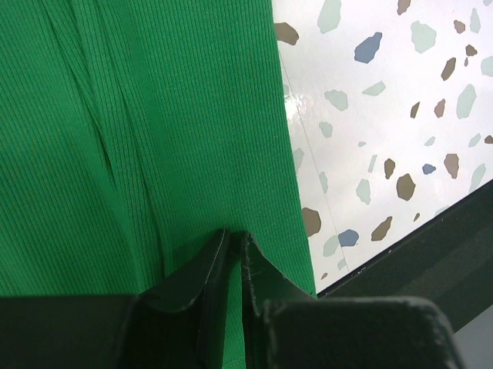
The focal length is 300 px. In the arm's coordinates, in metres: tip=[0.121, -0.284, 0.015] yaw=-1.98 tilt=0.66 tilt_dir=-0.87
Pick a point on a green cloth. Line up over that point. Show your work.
Green cloth: pixel (154, 115)
Spot straight below the gripper: (233, 234)
Offset right in the image ≈ -0.034 m
Offset up in the image ≈ 0.058 m
Image right, in the arm's axes = (cos(yaw), sin(yaw)) = (cos(-1.98), sin(-1.98)) = (-0.398, -0.917)
Image up, in the arm's axes = (-sin(yaw), cos(yaw)) = (0.917, -0.398)
Move = offset right * image right + offset up * image up = -0.034 * (-0.398, -0.917) + 0.058 * (0.917, -0.398) = (0.067, 0.008) m
New position = tip + move = (0.121, -0.284) + (0.067, 0.008) = (0.188, -0.276) m
Length of the move = sqrt(0.067^2 + 0.008^2) = 0.067 m
Already lined up (within 0.02 m)? 0.067 >= 0.02, so no
